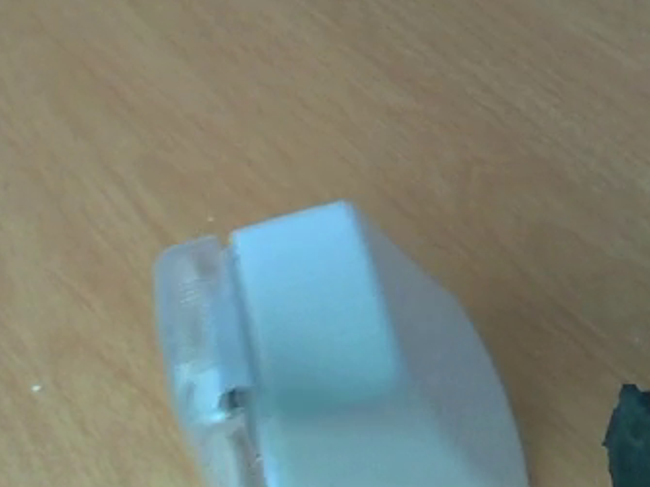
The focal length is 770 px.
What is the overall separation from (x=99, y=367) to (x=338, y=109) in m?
0.169

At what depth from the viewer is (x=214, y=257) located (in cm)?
14.8

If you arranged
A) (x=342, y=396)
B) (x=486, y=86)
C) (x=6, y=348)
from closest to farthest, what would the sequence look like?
1. (x=342, y=396)
2. (x=6, y=348)
3. (x=486, y=86)

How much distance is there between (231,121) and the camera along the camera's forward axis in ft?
1.268

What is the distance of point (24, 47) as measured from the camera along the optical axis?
41.9 cm

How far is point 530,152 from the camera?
363 mm

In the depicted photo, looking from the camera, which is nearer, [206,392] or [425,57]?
[206,392]

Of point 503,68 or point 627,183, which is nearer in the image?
point 627,183

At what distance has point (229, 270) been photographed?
0.146 metres

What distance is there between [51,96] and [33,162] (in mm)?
41

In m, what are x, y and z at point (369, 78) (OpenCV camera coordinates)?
(0.022, -0.084, 0.388)

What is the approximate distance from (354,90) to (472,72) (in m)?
0.059

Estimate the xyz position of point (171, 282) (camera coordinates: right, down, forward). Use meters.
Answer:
(-0.030, 0.007, 0.147)

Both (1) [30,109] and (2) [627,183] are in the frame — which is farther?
(1) [30,109]

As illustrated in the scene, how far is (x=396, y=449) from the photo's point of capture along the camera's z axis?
162 mm

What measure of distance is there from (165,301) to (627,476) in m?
0.084

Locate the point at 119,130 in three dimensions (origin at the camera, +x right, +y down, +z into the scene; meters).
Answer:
(-0.108, -0.059, 0.391)

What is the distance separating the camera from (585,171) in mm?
357

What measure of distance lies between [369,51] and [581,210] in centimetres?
13.1

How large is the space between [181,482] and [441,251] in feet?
0.489

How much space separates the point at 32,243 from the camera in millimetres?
372

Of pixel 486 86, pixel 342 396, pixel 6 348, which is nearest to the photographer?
pixel 342 396

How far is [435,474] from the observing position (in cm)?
18.8
